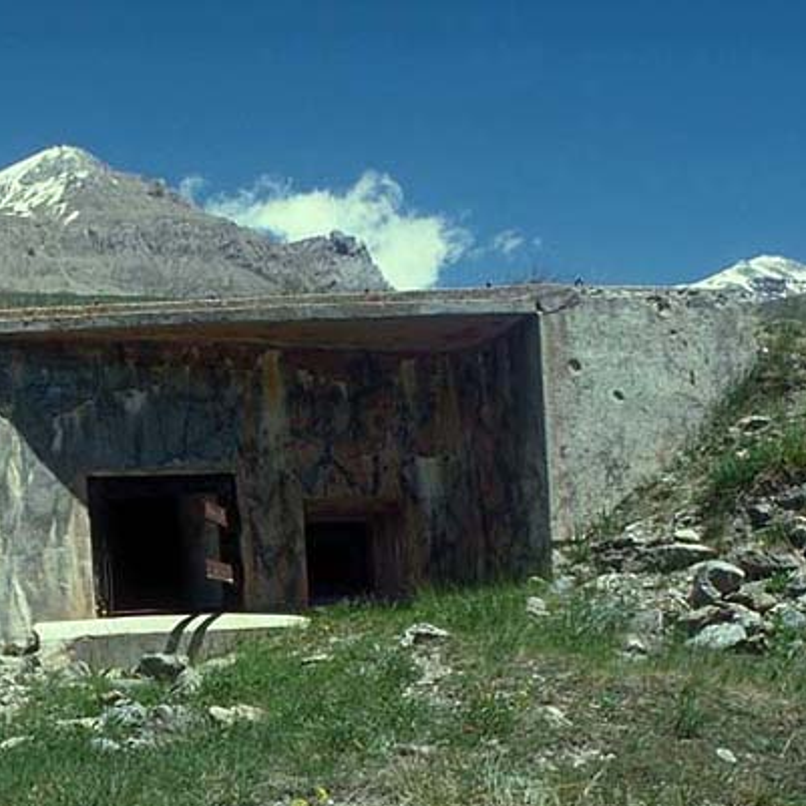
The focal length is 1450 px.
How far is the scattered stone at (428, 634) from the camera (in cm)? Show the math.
Opposite edges: (399, 640), (449, 632)
Real size ≈ 34.9 cm
Size in pixels = sqrt((449 - 399)^2 + (640 - 632)^2) = 51 px
Depth = focal length * real size / size in pixels = 1450 * 34.9 / 51 = 992.3 cm
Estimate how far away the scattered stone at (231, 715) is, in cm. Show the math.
Opposite edges: (207, 715), (263, 713)
Real size ≈ 32.5 cm
Size in pixels = sqrt((263 - 207)^2 + (715 - 713)^2) = 56 px
Depth = focal length * real size / size in pixels = 1450 * 32.5 / 56 = 841.5 cm
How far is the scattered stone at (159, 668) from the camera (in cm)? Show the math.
Opposite edges: (138, 662), (187, 670)
Real size ≈ 34.7 cm
Size in pixels = sqrt((187 - 138)^2 + (670 - 662)^2) = 50 px
Depth = focal length * real size / size in pixels = 1450 * 34.7 / 50 = 1006.3 cm
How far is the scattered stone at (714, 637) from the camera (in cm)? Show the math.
Opposite edges: (688, 641), (747, 632)
Real size ≈ 37.8 cm
Size in pixels = sqrt((747 - 688)^2 + (641 - 632)^2) = 60 px
Depth = focal length * real size / size in pixels = 1450 * 37.8 / 60 = 913.5 cm
